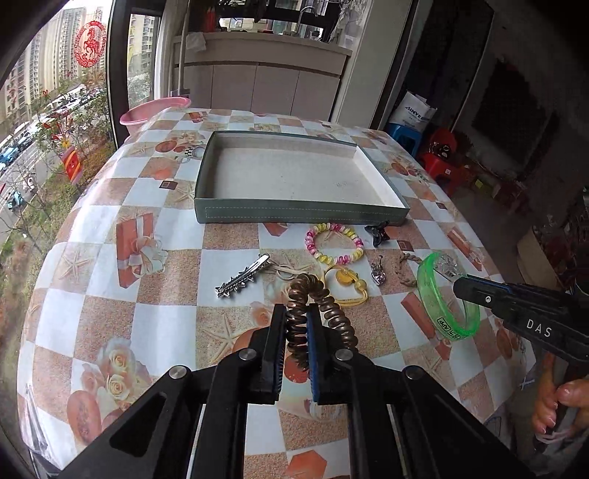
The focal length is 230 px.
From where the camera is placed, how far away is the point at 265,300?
207 mm

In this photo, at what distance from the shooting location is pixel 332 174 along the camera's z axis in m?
0.372

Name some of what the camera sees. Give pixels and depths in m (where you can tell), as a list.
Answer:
- silver hair clip [242,276]: 0.210 m
- brown spiral hair tie [320,299]
- yellow cord [346,280]
- pink basin [154,110]: 0.909 m
- empty grey-green tray [295,213]: 0.269 m

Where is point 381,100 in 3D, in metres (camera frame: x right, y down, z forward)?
(0.600, -1.075, 1.273)

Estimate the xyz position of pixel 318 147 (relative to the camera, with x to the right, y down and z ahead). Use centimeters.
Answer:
(4.2, -20.7, 41.6)

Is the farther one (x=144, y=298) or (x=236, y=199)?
(x=236, y=199)

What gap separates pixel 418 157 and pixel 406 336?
202.2 centimetres

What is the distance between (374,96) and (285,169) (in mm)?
1403

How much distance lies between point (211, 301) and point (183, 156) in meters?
0.277

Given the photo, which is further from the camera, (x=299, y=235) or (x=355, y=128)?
(x=355, y=128)

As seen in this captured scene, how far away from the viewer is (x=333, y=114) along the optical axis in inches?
56.46

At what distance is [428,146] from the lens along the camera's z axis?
1627mm

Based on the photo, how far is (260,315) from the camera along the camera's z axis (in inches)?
7.74

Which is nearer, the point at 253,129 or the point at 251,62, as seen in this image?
the point at 253,129

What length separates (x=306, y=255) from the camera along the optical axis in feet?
0.828

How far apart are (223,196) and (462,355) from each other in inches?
14.43

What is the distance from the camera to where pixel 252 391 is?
6.1 centimetres

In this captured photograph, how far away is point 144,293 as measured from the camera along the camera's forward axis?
17.9 centimetres
